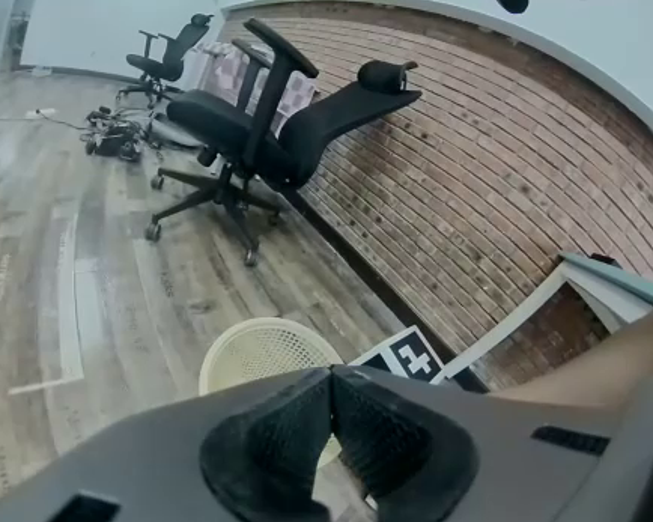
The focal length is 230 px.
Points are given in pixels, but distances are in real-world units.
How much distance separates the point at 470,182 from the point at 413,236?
35.9 cm

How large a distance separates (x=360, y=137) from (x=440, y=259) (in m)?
0.778

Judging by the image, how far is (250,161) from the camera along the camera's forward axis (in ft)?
2.094

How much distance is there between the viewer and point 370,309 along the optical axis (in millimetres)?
1080

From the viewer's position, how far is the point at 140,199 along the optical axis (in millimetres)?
809

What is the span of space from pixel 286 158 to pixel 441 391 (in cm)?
82.6

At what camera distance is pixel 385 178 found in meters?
1.103

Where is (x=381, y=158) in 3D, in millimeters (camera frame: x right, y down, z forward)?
(286, -533, 1103)

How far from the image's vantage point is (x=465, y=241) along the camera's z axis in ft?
2.955

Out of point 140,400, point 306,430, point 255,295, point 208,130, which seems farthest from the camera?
point 255,295

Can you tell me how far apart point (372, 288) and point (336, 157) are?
31.11 inches

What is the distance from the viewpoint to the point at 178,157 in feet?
4.026

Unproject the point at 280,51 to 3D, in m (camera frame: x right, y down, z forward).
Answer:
(-0.116, -0.525, 0.442)

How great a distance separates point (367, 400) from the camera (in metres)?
0.079

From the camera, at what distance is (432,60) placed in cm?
84.2

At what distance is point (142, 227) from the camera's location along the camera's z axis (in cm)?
71.5

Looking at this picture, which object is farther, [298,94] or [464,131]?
[298,94]

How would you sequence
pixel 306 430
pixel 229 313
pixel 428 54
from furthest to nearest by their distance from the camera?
pixel 428 54 > pixel 229 313 > pixel 306 430

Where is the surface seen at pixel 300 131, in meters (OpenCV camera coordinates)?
(-0.113, -0.554, 0.889)

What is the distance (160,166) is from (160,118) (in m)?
0.530

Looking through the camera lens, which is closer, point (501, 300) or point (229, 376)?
point (229, 376)

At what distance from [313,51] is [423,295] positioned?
5.819 ft

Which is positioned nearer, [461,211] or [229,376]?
[229,376]
